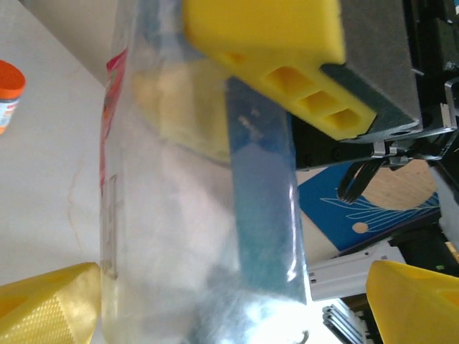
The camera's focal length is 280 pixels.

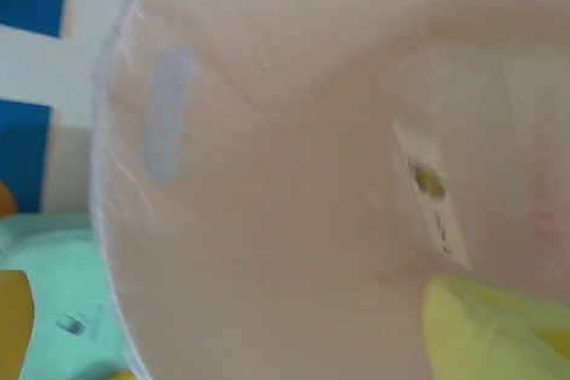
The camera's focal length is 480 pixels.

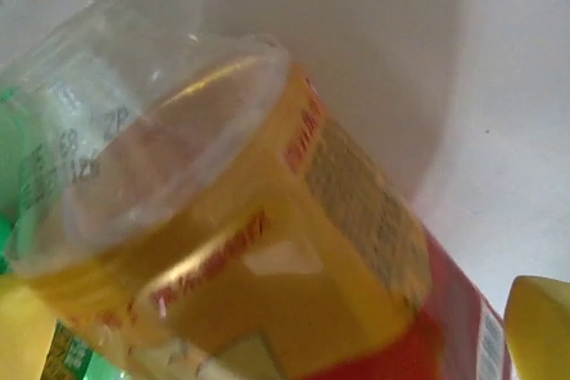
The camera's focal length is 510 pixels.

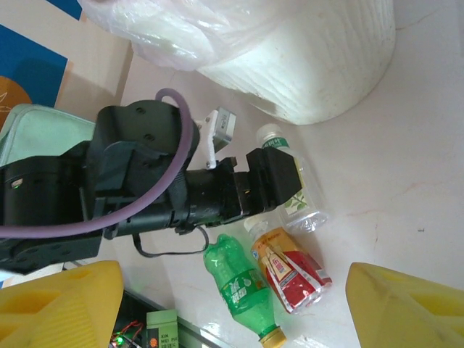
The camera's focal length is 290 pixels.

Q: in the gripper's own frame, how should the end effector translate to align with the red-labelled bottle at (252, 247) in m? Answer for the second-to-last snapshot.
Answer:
Left: 0.004 meters / up: 0.025 meters
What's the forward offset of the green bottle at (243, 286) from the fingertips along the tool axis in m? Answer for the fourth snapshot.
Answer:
0.193 meters
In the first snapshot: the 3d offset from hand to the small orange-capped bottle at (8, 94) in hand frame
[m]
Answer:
Left: 0.284 meters / up: 0.007 meters / forward: 0.291 meters
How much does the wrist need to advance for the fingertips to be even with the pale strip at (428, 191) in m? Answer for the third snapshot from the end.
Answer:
0.242 meters
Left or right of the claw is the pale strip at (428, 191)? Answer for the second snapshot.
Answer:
Right
